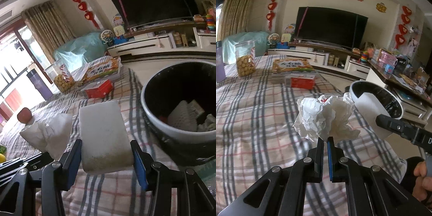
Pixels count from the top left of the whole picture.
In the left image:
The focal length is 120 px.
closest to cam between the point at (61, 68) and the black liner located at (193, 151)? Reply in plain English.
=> Depth-wise, of the point at (61, 68) and the black liner located at (193, 151), the nearer is the black liner located at (193, 151).
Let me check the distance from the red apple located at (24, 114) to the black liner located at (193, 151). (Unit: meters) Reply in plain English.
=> Straight-line distance, the red apple located at (24, 114) to the black liner located at (193, 151): 0.677 meters.
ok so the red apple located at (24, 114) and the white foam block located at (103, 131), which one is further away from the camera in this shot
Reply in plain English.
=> When the red apple located at (24, 114) and the white foam block located at (103, 131) are compared by camera distance, the farther is the red apple.
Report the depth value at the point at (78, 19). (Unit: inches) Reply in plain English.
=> From where the picture was taken, the point at (78, 19) is about 82.4 inches away.
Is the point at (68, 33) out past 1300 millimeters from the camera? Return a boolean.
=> true
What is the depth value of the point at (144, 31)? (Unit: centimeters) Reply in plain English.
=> The point at (144, 31) is at a depth of 137.0 centimeters.
